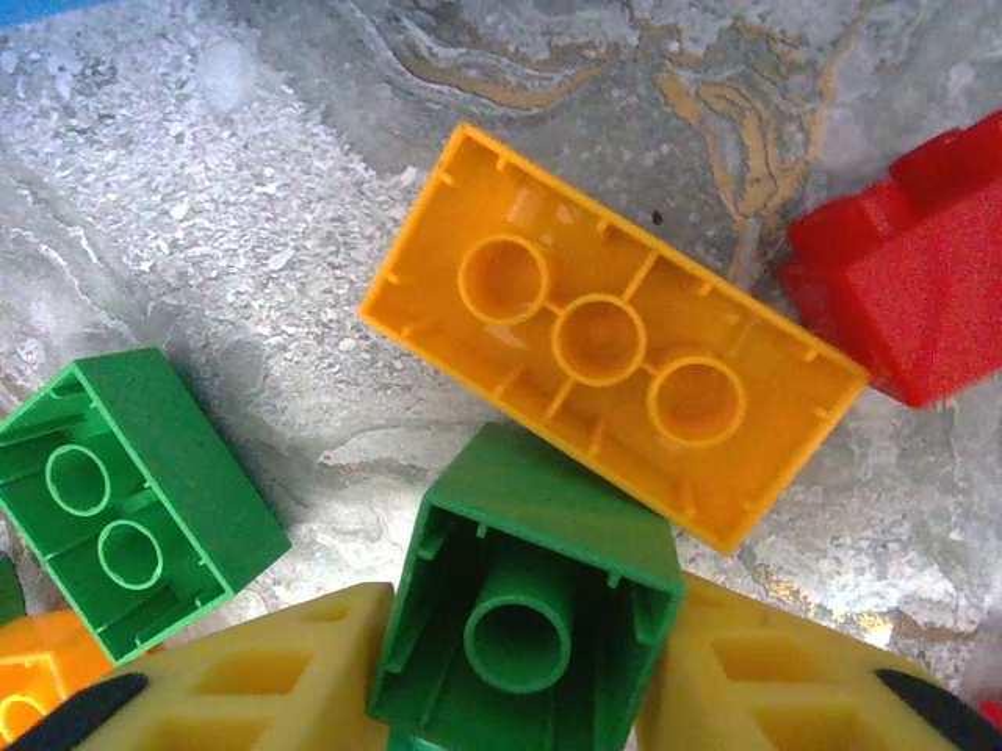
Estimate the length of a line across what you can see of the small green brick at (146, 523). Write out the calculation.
Real size ≈ 4.7 cm
Edges: (50, 383), (207, 611)
Apparent size = √((207 - 50)² + (611 - 383)²) = 277 px
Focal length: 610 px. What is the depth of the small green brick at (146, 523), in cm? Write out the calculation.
Distance from the camera = focal length · real size / apparent size = 610 · 4.7 / 277 = 10.4 cm
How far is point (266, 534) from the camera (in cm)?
11.6
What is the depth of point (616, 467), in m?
0.084
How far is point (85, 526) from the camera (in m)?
0.113
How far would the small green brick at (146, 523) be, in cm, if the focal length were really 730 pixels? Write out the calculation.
Distance from the camera = focal length · real size / apparent size = 730 · 4.7 / 277 = 12.4 cm
